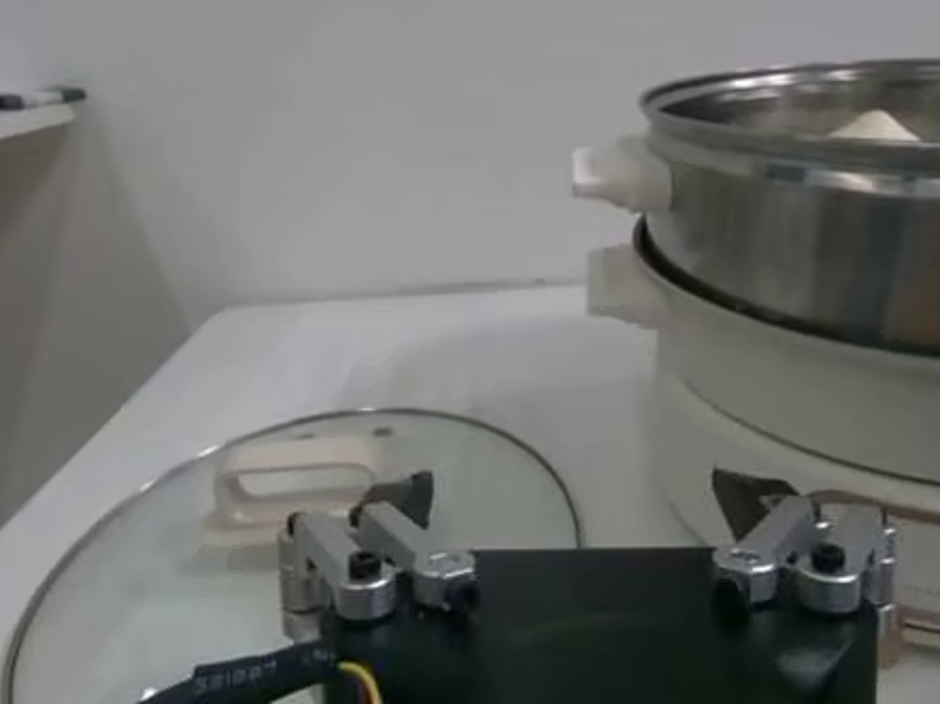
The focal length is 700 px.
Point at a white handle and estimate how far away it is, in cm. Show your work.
Location: (624, 177)
Edge pixels: (573, 174), (668, 174)
Size in the image = 668 - 573 = 95 px
Physical size ≈ 4.6 cm
Distance = focal length · physical size / size in the image = 700 · 4.6 / 95 = 33.9 cm
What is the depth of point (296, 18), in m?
0.628
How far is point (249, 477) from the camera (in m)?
0.368
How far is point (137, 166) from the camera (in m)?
0.679
